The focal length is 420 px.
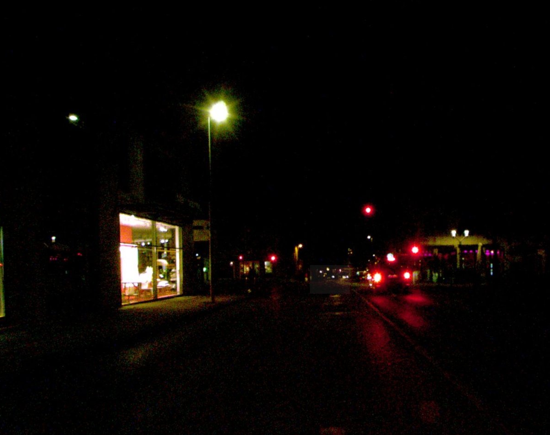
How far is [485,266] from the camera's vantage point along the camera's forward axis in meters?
35.0

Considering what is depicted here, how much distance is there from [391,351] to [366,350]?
0.52 meters

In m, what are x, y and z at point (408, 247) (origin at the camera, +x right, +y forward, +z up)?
(15.21, 44.10, -3.25)

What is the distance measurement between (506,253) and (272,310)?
91.4 feet

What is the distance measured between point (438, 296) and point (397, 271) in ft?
8.54

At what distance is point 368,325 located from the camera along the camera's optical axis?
11169mm

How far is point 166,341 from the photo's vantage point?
9.94 meters

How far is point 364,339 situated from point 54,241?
11539mm

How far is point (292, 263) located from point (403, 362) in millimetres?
56045

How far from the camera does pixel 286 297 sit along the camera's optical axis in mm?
23087

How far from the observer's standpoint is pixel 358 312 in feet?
47.8

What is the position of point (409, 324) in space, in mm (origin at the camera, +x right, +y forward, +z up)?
(3907, 11024, -2954)

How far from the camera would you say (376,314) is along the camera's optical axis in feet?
43.5

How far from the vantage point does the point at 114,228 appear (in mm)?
16275

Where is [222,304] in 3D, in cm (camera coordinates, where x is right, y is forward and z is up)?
(-197, 1821, -377)

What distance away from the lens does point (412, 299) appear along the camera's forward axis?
731 inches

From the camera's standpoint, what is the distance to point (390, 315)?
42.6 feet
